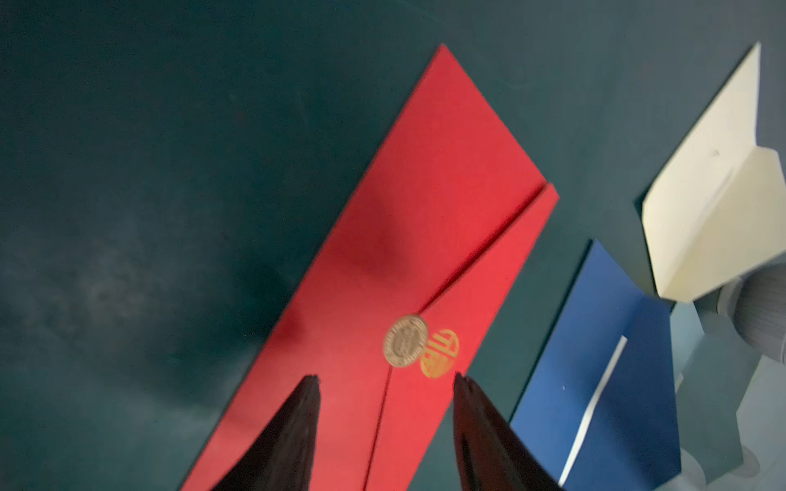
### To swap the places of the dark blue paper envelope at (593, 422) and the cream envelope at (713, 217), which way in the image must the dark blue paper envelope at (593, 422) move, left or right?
right

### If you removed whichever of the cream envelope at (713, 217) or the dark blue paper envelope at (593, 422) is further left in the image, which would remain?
the cream envelope

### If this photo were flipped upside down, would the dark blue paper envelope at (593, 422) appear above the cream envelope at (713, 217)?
yes

